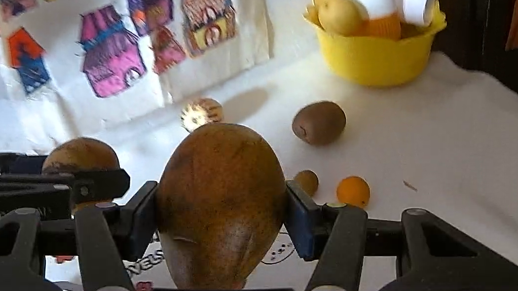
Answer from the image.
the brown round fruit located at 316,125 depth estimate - 41.0 centimetres
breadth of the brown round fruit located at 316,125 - 5.8 centimetres
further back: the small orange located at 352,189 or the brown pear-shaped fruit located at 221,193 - the small orange
